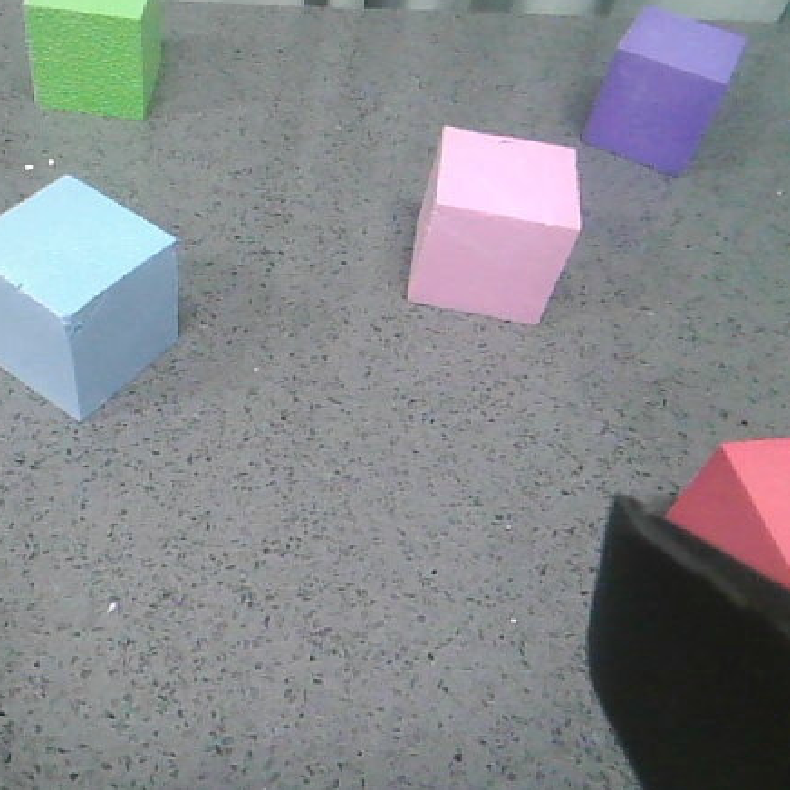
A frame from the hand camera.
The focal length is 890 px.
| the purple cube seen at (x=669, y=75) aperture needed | 6 cm. |
